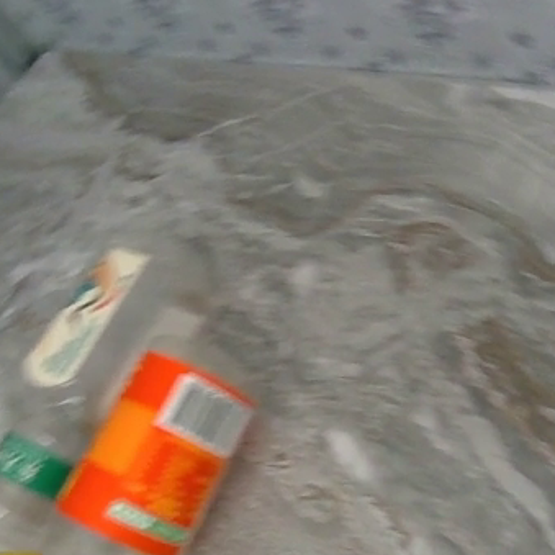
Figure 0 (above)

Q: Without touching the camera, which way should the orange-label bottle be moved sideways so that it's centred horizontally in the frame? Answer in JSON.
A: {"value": "right"}
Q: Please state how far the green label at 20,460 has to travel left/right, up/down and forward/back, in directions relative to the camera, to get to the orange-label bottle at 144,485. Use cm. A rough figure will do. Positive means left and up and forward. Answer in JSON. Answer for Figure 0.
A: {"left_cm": -7, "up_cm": 0, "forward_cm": -3}
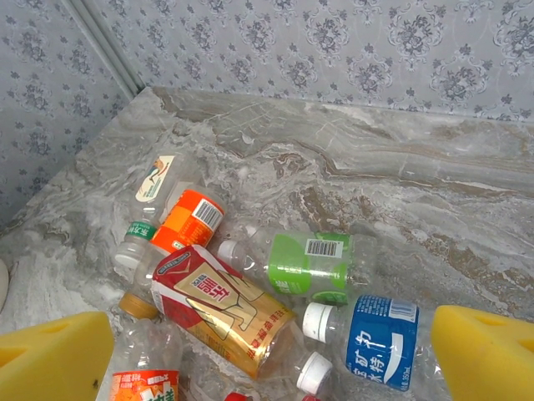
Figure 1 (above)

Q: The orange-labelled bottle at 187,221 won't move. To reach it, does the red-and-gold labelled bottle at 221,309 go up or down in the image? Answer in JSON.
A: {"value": "up"}
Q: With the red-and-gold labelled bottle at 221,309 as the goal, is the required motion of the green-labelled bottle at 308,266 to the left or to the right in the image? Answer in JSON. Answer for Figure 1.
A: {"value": "left"}
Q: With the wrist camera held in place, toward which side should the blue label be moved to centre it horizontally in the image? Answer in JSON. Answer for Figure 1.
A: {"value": "left"}
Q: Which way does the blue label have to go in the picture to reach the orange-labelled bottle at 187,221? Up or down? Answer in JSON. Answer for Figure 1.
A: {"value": "up"}
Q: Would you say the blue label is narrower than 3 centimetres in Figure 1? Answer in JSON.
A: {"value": false}
